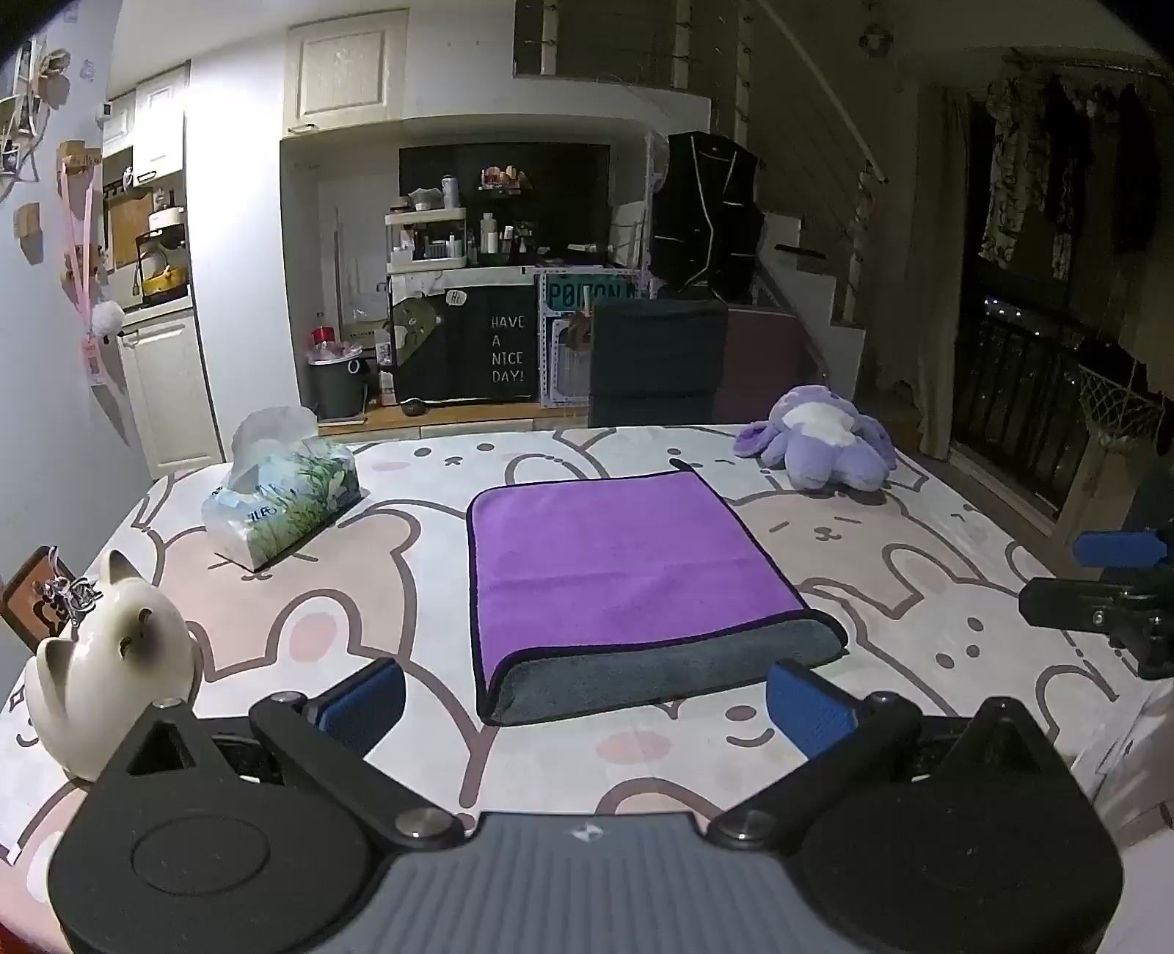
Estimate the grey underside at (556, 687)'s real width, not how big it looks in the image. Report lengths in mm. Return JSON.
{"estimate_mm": 41}

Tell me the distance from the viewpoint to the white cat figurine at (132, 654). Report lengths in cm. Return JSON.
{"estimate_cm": 28.5}

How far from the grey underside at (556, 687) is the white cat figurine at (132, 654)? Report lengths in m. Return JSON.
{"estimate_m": 0.317}

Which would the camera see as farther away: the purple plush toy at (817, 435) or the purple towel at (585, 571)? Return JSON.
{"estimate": "purple plush toy"}

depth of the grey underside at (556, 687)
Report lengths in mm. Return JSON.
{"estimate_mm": 376}

